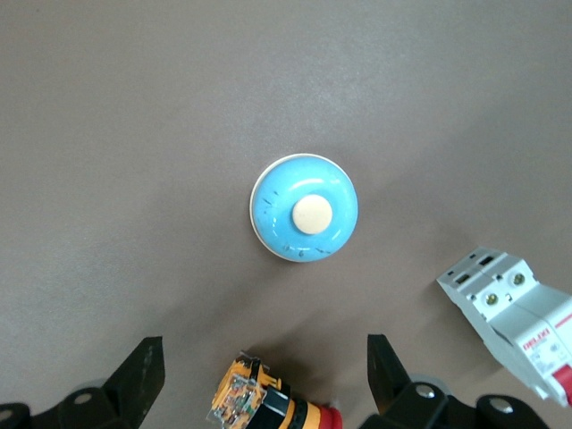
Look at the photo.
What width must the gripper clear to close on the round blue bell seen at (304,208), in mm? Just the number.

57

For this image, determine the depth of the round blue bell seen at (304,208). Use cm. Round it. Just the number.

17

